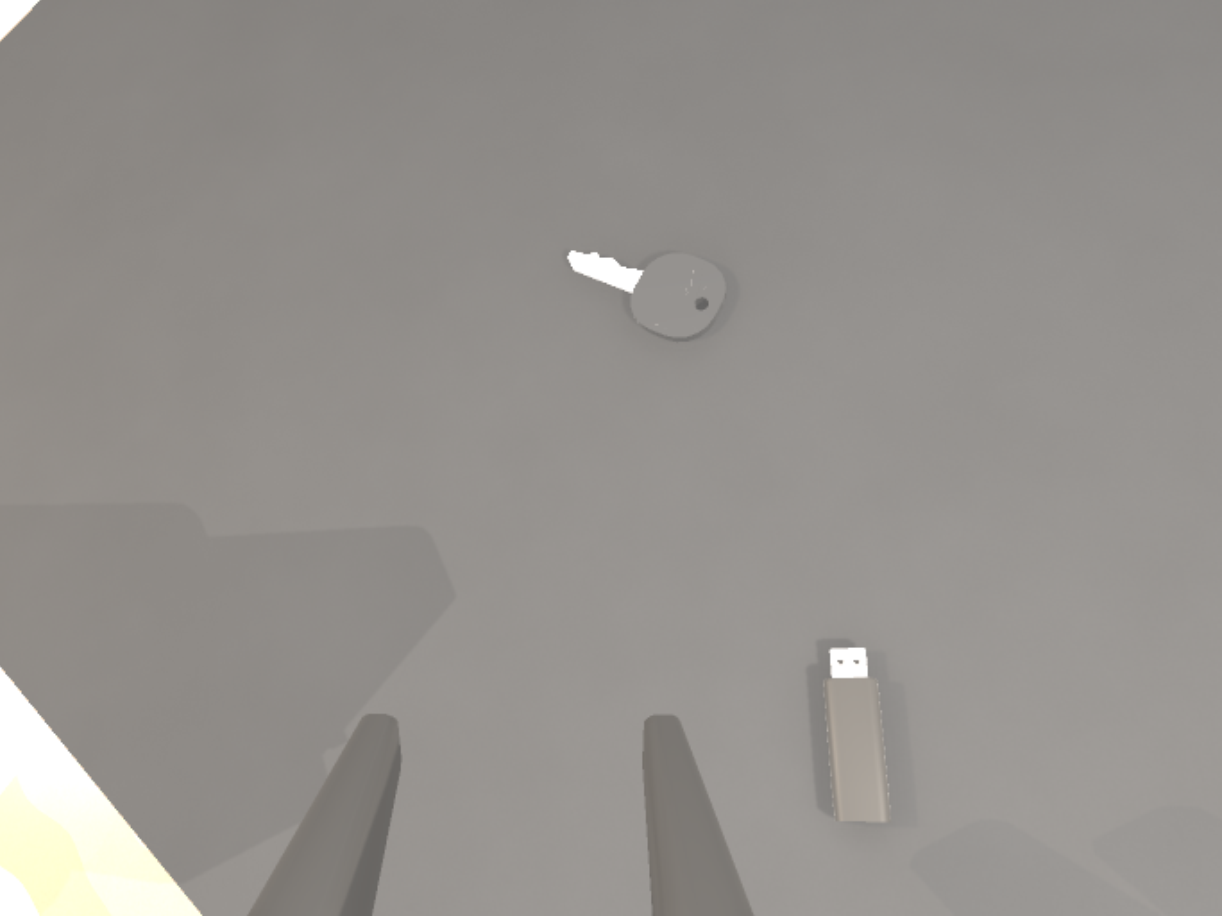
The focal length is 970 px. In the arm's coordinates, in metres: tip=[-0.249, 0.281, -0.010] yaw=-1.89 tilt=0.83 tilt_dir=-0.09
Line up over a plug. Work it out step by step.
Plug: pixel (856, 739)
Where the gripper would land if lowered vertically: (605, 756)
Gap right in the image: about 0.060 m
Gap up in the image: about 0.003 m
Image right, in the arm's axes = (cos(yaw), sin(yaw)) = (cos(-1.89), sin(-1.89)) = (-0.314, -0.949)
Image up, in the arm's axes = (-sin(yaw), cos(yaw)) = (0.949, -0.314)
Move = gap right * image right + gap up * image up = 0.060 * (-0.314, -0.949) + 0.003 * (0.949, -0.314) = (-0.016, -0.058) m
Target = tip + move = (-0.249, 0.281) + (-0.016, -0.058) = (-0.265, 0.223) m
Length of the move = sqrt((-0.016)^2 + (-0.058)^2) = 0.060 m
Lined up already (within 0.02 m)? 0.060 >= 0.02, so no
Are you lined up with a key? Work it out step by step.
Key: pixel (664, 292)
Where the gripper would land if lowered vertically: (605, 756)
Gap right in the image: about 0.018 m
Gap up in the image: about 0.124 m
Image right, in the arm's axes = (cos(yaw), sin(yaw)) = (cos(-1.89), sin(-1.89)) = (-0.314, -0.949)
Image up, in the arm's axes = (-sin(yaw), cos(yaw)) = (0.949, -0.314)
Move = gap right * image right + gap up * image up = 0.018 * (-0.314, -0.949) + 0.124 * (0.949, -0.314) = (0.112, -0.056) m
Target = tip + move = (-0.249, 0.281) + (0.112, -0.056) = (-0.137, 0.225) m
Length of the move = sqrt(0.112^2 + (-0.056)^2) = 0.125 m
Lined up (within 0.02 m)? 0.125 >= 0.02, so no
